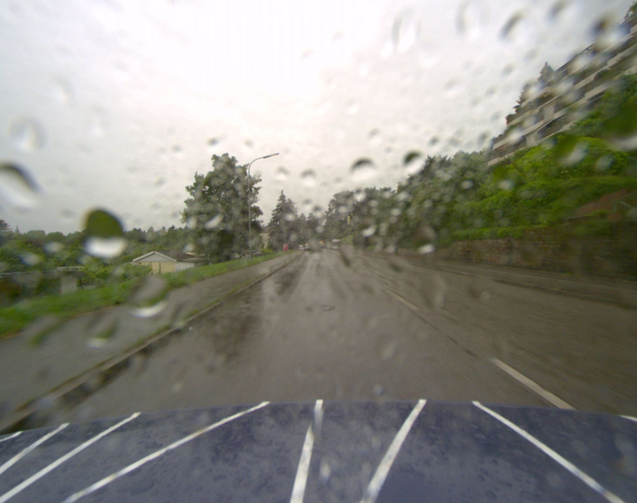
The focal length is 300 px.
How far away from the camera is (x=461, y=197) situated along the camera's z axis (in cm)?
2239

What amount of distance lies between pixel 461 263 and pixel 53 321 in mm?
19955

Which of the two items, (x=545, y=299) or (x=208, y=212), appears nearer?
(x=545, y=299)

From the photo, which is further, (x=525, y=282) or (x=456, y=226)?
(x=456, y=226)

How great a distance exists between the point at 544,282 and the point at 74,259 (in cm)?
4816

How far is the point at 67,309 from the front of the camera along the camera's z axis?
6.60 metres

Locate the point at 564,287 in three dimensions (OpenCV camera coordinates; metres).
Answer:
(7.55, 1.11, 9.34)

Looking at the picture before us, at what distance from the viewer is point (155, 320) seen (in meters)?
6.65

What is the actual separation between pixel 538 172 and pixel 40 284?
2488 centimetres

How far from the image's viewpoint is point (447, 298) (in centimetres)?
876

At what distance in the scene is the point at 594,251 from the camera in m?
10.5

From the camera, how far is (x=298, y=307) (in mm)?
8088

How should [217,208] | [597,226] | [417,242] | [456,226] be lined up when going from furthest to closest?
[217,208]
[417,242]
[456,226]
[597,226]

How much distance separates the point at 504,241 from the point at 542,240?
267 cm

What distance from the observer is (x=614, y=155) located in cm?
1367

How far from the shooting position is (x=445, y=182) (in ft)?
82.9

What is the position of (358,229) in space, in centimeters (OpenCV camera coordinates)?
(835, -469, 6295)

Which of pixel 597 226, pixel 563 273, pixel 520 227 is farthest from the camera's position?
pixel 520 227

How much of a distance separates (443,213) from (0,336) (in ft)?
78.5

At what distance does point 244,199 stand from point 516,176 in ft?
89.3

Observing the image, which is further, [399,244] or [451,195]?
[399,244]

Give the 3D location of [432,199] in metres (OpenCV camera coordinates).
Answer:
(9.36, -4.27, 24.81)

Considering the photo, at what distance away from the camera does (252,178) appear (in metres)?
36.5
